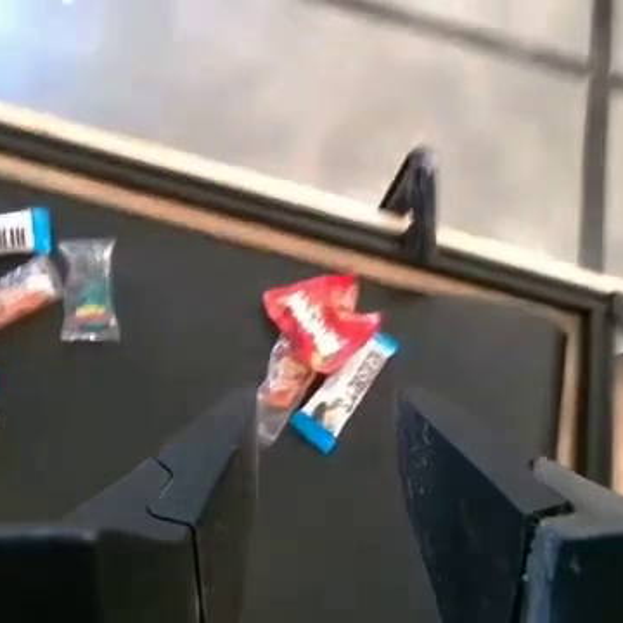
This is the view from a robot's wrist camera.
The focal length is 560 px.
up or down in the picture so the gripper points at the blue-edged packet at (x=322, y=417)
down
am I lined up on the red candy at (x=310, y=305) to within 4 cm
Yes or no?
no
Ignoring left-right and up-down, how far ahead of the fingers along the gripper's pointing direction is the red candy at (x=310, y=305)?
28.8 cm
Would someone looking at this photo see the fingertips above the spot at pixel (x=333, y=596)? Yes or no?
yes
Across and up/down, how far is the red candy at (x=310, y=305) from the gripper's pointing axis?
1.1 cm right and 8.3 cm down
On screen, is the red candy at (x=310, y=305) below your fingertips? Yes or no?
no
